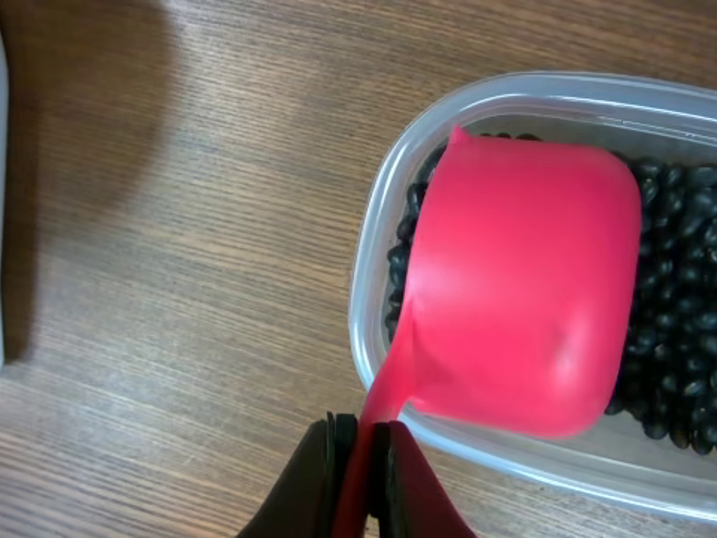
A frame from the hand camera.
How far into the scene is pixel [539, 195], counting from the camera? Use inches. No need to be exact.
5 in
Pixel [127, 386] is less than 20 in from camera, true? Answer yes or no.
yes
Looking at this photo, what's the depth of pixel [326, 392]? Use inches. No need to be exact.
9 in
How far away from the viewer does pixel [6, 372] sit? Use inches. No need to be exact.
10 in
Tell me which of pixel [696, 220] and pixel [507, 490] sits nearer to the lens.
pixel [696, 220]
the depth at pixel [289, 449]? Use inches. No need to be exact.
10 in
